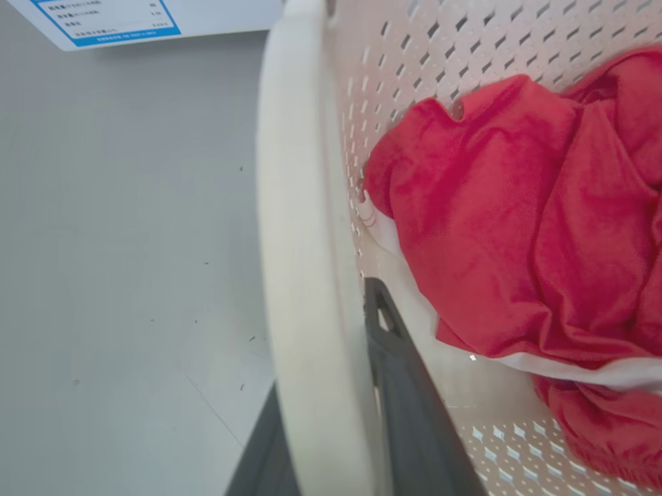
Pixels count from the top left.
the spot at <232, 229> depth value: 8.2 inches
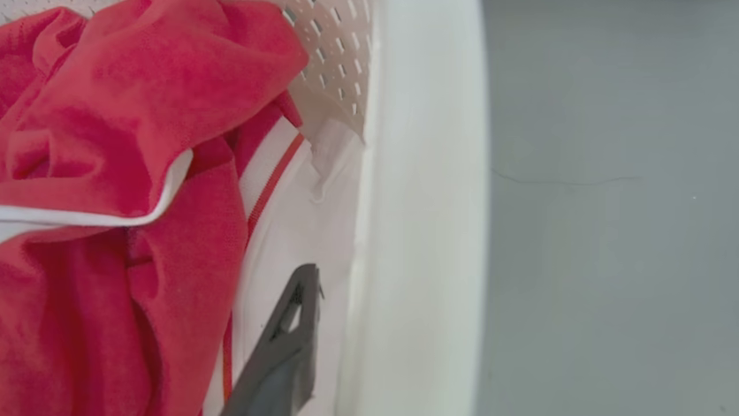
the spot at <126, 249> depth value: 4.4 inches
